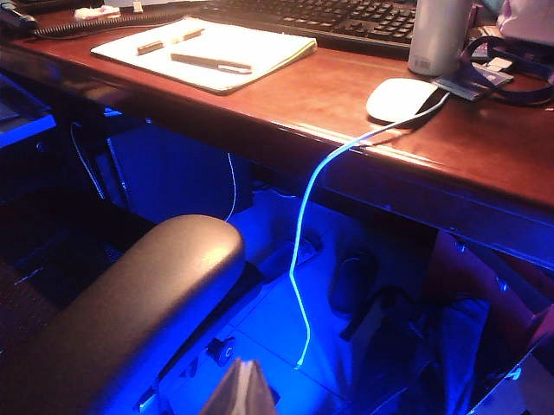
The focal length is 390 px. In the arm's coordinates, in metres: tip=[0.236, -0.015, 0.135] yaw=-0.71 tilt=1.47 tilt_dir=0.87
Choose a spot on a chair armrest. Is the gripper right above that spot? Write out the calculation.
Chair armrest: at (131, 303)
Going straight down, the gripper lands: below the image
Offset right in the image ≈ -0.120 m
Offset up in the image ≈ 0.152 m
Image right, in the arm's axes = (cos(yaw), sin(yaw)) = (cos(-0.71), sin(-0.71)) = (0.758, -0.652)
Image up, in the arm's axes = (-sin(yaw), cos(yaw)) = (0.652, 0.758)
Move = offset right * image right + offset up * image up = -0.120 * (0.758, -0.652) + 0.152 * (0.652, 0.758) = (0.008, 0.193) m
New position = tip + move = (0.236, -0.015) + (0.008, 0.193) = (0.244, 0.178) m
Distance to move = sqrt(0.008^2 + 0.193^2) = 0.193 m
Lined up (within 0.02 m)? 0.193 >= 0.02, so no
